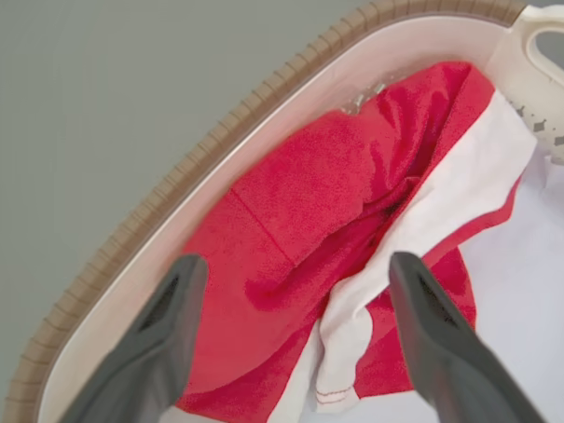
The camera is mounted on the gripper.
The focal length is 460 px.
I'd like the distance from the camera to the point at (x=286, y=152).
A: 36.4cm B: 20.4cm C: 11.4cm
B: 20.4cm
I'd like the distance from the camera to the point at (x=283, y=113).
A: 52.2cm B: 20.9cm C: 13.3cm D: 33.1cm
B: 20.9cm
I'd like the distance from the camera to the point at (x=350, y=290).
A: 11.0cm B: 19.4cm
B: 19.4cm
I'd like the distance from the camera to the point at (x=158, y=101).
A: 36.6cm B: 20.0cm
A: 36.6cm
I'd like the distance from the camera to the point at (x=43, y=272).
A: 33.1cm B: 23.1cm
A: 33.1cm
I'd like the distance from the camera to the point at (x=488, y=40).
A: 21.7cm B: 39.9cm C: 11.8cm D: 73.1cm
A: 21.7cm
Can you tell how far the point at (x=139, y=100) is from the camera?
A: 19.1cm B: 9.9cm C: 70.7cm D: 36.7cm
D: 36.7cm
